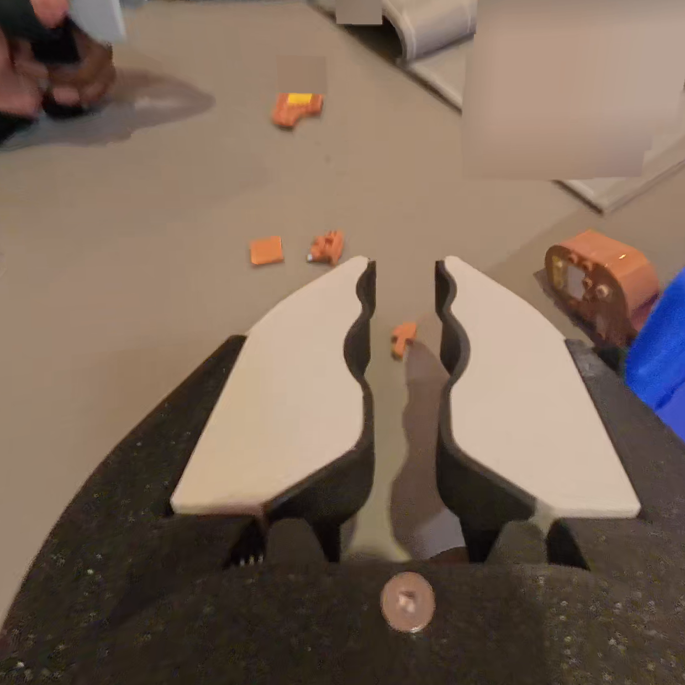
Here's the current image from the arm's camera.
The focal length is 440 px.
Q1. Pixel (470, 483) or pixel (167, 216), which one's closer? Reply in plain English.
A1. Looking at pixel (167, 216) and pixel (470, 483), the camera sits closer to pixel (470, 483).

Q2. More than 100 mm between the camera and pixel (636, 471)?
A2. no

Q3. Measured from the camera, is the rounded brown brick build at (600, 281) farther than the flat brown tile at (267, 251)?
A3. no

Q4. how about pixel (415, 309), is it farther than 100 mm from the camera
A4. yes

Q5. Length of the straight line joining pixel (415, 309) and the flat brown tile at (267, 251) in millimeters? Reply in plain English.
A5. A string stretched from pixel (415, 309) to the flat brown tile at (267, 251) would measure 83 mm.

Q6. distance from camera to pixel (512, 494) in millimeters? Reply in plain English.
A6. Relative to the camera, pixel (512, 494) sits at a depth of 65 mm.

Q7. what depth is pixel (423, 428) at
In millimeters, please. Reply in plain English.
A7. In this image, the depth of pixel (423, 428) is roughly 176 mm.

